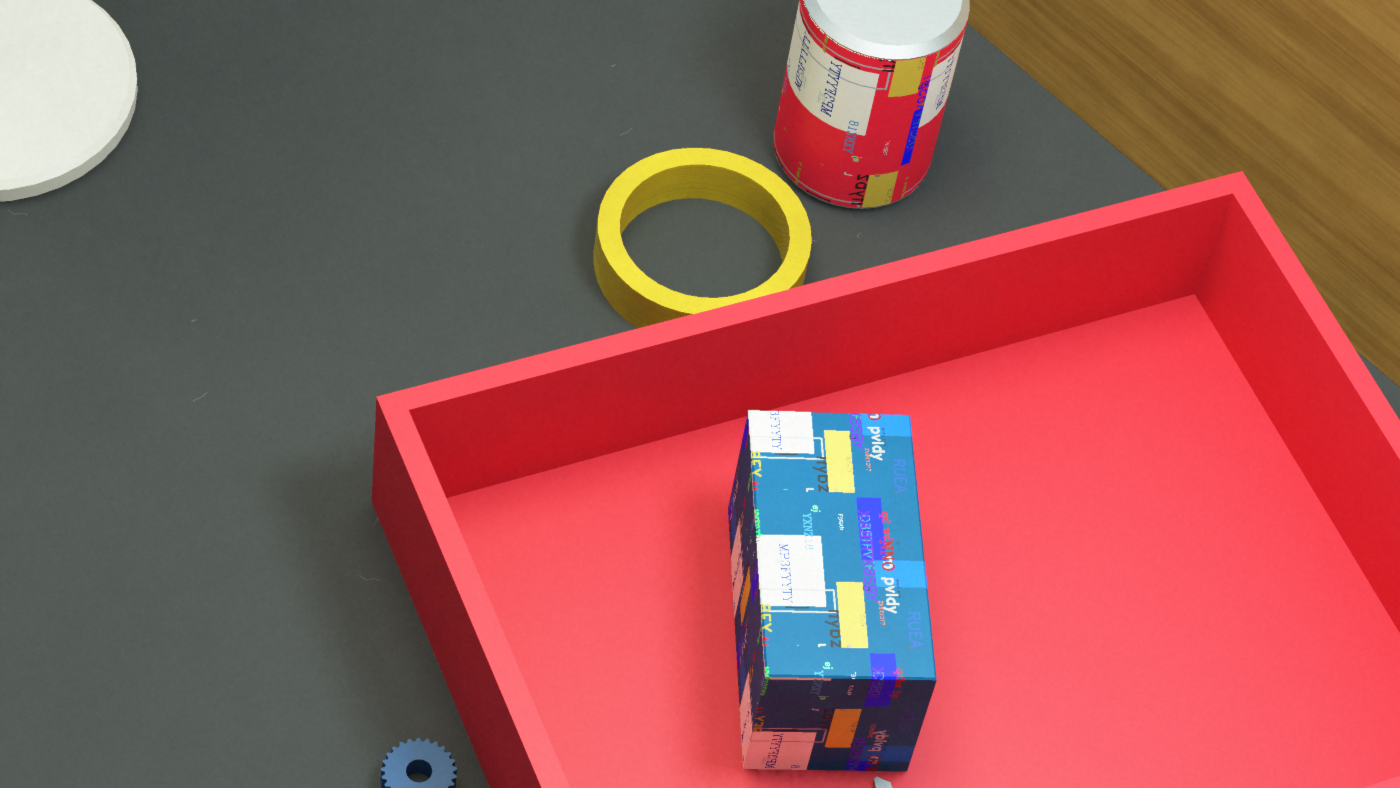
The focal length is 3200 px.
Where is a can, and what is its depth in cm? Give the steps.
Position in the image: (866, 96)
Opposite edges: (784, 80), (943, 111)
Size in the image = sqrt((943 - 784)^2 + (111 - 80)^2) = 162 px
Actual size ≈ 7.2 cm
Distance from the camera = focal length * actual size / size in the image = 3200 * 7.2 / 162 = 142.2 cm
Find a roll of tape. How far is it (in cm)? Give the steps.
Position in the image: (696, 182)
Opposite edges: (593, 255), (799, 201)
Size in the image = sqrt((799 - 593)^2 + (255 - 201)^2) = 213 px
Actual size ≈ 9.8 cm
Distance from the camera = focal length * actual size / size in the image = 3200 * 9.8 / 213 = 147.2 cm
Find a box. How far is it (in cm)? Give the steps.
Position in the image: (829, 592)
Opposite edges: (821, 413), (842, 770)
Size in the image = sqrt((842 - 821)^2 + (770 - 413)^2) = 358 px
Actual size ≈ 14.4 cm
Distance from the camera = focal length * actual size / size in the image = 3200 * 14.4 / 358 = 128.7 cm
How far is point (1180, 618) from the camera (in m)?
1.35
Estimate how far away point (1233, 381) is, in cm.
142.8
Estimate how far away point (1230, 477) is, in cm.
139.6
